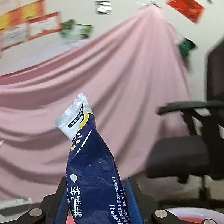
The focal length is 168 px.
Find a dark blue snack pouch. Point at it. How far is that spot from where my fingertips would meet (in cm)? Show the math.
Where the fingertips would meet: pixel (97, 183), depth ≈ 12.9 cm
Dark blue snack pouch: pixel (95, 182), depth ≈ 10.6 cm
Ahead = object depth - fingertip depth = 10.6 - 12.9 = -2.3 cm
Right of the fingertips ≈ -0.2 cm
Down from the fingertips ≈ -0.8 cm
Straight-line distance = sqrt(ahead^2 + right^2 + down^2) = sqrt((-2.3)^2 + (-0.2)^2 + (-0.8)^2) = 2.4 cm
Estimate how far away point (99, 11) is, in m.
1.03
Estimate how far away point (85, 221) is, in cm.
9.0
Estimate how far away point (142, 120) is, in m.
1.04
